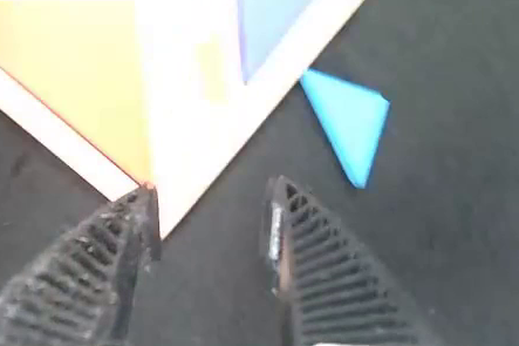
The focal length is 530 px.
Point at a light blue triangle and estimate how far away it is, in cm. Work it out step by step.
Pixel: (350, 120)
Endpoints: (324, 134), (388, 102)
Apparent size = sqrt((388 - 324)**2 + (134 - 102)**2) = 72 px
Real size ~ 2.7 cm
Distance = focal length * real size / apparent size = 530 * 2.7 / 72 = 19.9 cm
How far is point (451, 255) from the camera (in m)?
0.214
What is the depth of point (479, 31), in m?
0.216
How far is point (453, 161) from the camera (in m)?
0.214
